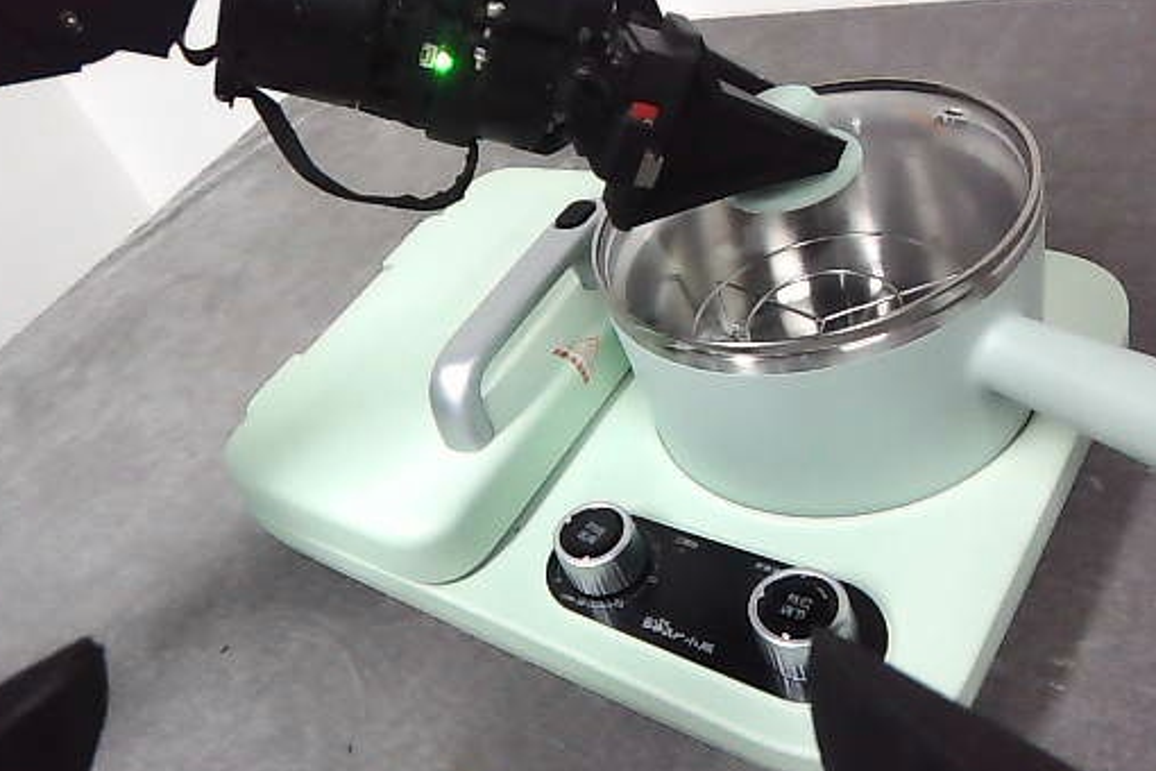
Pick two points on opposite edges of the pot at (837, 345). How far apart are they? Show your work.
Real size ≈ 16.3 cm
Edges: (840, 82), (907, 498)
Size in pixels = √((907 - 840)² + (498 - 82)²) = 421 px
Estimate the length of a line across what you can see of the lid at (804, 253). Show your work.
Real size ≈ 14.8 cm
Edges: (656, 350), (1014, 118)
Size in pixels = √((1014 - 656)² + (350 - 118)²) = 427 px
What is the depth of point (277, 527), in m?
0.514
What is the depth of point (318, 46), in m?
0.312
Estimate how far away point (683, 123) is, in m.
0.342
